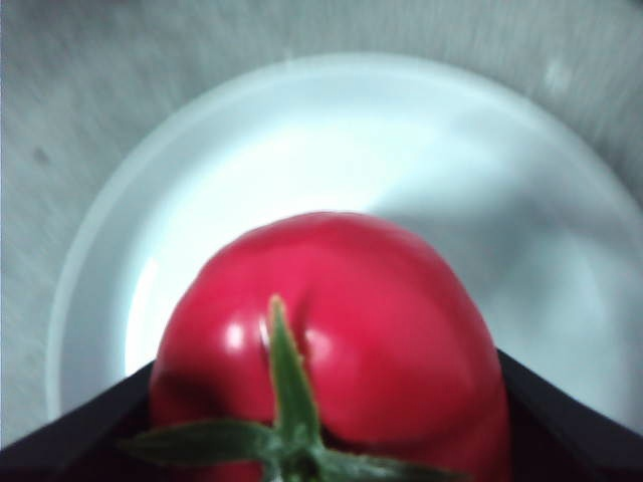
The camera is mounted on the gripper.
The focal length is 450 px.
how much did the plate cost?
can't tell from a photo
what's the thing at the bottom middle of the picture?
a red tomato with a green stem
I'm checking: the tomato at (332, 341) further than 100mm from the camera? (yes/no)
no
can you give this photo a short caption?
close-up of a tomato over a pale plate
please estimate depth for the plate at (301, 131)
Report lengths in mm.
151mm
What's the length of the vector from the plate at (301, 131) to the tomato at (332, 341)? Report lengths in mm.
89mm
